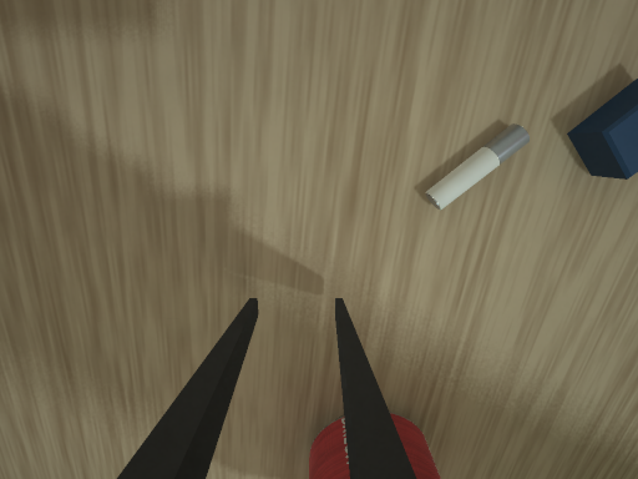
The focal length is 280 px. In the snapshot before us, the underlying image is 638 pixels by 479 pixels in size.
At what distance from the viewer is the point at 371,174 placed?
5.05 inches

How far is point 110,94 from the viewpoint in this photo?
0.380 ft

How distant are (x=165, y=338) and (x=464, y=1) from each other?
8.06 inches

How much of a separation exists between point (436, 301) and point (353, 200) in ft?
0.23

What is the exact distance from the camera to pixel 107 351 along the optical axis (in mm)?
155

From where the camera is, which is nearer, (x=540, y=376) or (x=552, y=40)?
(x=552, y=40)

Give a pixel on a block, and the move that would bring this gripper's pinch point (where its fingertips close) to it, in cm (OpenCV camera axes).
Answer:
(611,136), offset (12.2, -7.0, -2.6)

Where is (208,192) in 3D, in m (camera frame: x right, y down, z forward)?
(-0.050, -0.021, 0.129)

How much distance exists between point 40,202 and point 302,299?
0.421ft

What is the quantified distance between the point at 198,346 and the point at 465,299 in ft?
0.48

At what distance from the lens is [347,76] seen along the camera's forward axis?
0.12m

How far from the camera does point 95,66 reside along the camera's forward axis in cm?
11.3

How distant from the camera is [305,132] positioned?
4.81 inches

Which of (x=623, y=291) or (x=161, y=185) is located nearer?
(x=161, y=185)

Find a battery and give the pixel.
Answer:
[477, 166]

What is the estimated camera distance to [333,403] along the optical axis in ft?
0.56

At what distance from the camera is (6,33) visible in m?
0.11

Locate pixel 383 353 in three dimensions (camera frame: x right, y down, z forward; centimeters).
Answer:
(3.6, 6.4, 16.0)

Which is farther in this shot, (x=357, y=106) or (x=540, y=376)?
(x=540, y=376)
